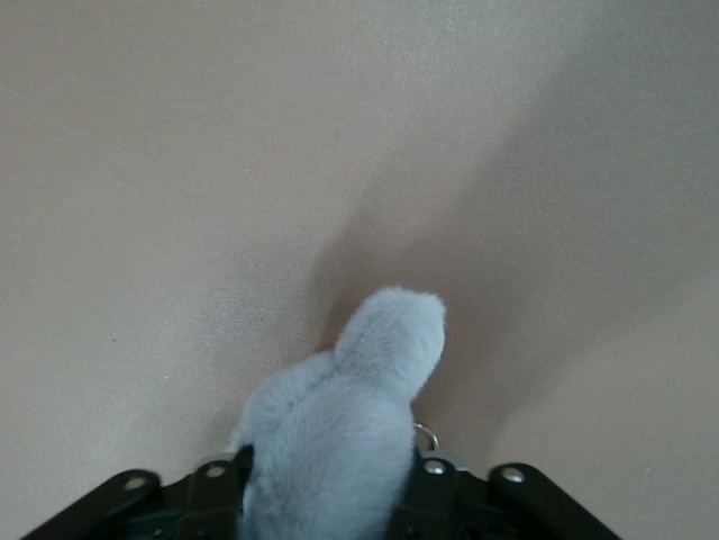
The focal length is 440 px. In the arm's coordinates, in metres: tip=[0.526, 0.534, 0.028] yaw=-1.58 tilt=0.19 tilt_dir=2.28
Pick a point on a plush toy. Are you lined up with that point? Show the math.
Plush toy: pixel (328, 426)
Spot straight below the gripper: (344, 395)
Error right in the image ≈ 0.008 m (measured parallel to the ground, though from here the point appears left of the landing spot)
Error up in the image ≈ 0.026 m (measured parallel to the ground, though from here the point appears below the landing spot)
Image right, in the arm's axes = (cos(yaw), sin(yaw)) = (cos(-1.58), sin(-1.58)) = (-0.009, -1.000)
Image up, in the arm's axes = (-sin(yaw), cos(yaw)) = (1.000, -0.009)
Move = error right · image right + error up · image up = 0.008 · (-0.009, -1.000) + 0.026 · (1.000, -0.009) = (0.026, -0.008) m
Target = tip + move = (0.526, 0.534) + (0.026, -0.008) = (0.552, 0.526) m
Distance to move = √(0.026² + (-0.008)²) = 0.027 m
Lined up (within 0.02 m)? 0.027 ≥ 0.02, so no
